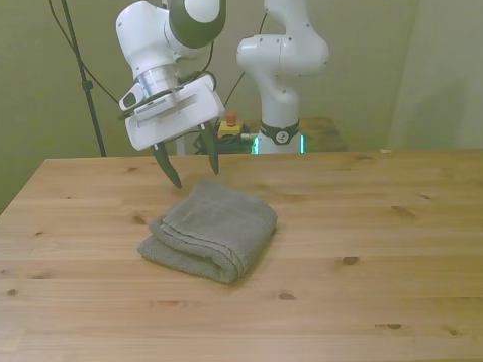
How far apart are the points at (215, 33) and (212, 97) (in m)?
0.110
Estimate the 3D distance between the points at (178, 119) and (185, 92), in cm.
5.3
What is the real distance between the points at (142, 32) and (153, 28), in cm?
2.2
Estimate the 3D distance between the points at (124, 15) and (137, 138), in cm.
22.6
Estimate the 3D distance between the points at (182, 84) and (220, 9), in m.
0.151
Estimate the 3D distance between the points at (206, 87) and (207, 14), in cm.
12.3
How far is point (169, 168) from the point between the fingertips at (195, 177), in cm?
5.6
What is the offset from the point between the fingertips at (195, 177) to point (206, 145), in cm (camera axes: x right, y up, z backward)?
2.3, 6.1, 3.3
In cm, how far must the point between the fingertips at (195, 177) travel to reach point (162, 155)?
8.0
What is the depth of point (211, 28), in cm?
68.1
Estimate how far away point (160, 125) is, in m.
0.772
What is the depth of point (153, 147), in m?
0.794
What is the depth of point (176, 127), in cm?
76.2
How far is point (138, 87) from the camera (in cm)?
74.5
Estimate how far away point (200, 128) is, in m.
0.755
